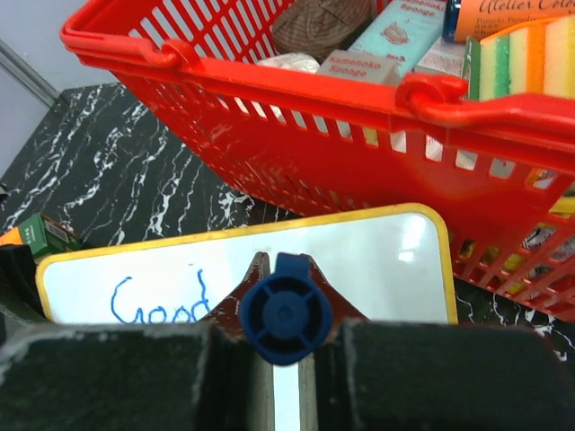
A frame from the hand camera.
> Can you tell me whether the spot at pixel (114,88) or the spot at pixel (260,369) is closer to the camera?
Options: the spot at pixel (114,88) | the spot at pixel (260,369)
the spot at pixel (260,369)
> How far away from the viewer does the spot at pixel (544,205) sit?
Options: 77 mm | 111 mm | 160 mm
160 mm
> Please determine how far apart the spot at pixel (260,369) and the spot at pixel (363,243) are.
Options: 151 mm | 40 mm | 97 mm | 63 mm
151 mm
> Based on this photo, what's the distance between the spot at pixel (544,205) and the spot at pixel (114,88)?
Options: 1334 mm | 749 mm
749 mm
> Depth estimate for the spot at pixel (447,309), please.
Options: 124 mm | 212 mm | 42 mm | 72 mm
212 mm
